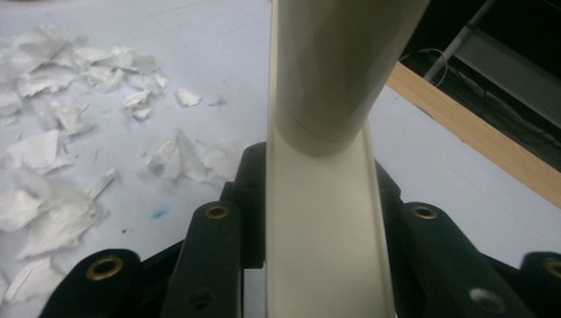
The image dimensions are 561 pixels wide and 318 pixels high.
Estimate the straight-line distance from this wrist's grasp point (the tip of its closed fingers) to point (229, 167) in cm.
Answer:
11.2

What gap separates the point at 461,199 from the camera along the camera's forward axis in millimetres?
249

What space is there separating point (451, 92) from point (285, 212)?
1.693 meters

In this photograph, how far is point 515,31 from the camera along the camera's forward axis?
1176 millimetres

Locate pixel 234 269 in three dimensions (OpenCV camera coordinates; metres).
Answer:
(-0.009, 0.021, 0.055)

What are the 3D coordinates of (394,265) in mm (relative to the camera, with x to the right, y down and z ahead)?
(28, 26, 70)

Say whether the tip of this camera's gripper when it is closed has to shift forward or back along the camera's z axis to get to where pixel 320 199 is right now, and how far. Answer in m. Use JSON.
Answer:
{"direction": "back", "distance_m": 0.034}

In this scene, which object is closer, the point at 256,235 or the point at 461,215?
the point at 256,235

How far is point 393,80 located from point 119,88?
1.009ft

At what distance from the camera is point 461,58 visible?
1361 millimetres

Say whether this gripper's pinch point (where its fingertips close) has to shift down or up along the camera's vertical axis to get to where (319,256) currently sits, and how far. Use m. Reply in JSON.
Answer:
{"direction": "down", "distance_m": 0.017}

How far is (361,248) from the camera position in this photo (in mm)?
70

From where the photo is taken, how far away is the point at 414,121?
29.8 cm

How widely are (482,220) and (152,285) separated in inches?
10.53

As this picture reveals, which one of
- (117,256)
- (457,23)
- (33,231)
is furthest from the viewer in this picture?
(457,23)

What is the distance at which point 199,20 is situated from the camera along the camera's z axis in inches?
12.41

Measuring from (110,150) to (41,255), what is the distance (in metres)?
0.075

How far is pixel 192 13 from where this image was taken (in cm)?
32.0

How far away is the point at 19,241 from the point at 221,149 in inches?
5.09

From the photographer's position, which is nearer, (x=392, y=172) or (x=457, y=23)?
(x=392, y=172)

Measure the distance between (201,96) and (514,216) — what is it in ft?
0.965

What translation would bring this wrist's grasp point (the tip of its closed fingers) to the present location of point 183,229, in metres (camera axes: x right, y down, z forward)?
(-0.070, 0.038, 0.068)

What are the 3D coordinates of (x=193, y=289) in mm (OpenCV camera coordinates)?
(-15, 23, 51)

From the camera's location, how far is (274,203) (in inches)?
3.05

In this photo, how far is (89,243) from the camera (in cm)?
16.4

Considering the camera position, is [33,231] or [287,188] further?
[33,231]

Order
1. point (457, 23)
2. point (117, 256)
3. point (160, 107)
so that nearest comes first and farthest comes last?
point (117, 256) < point (160, 107) < point (457, 23)
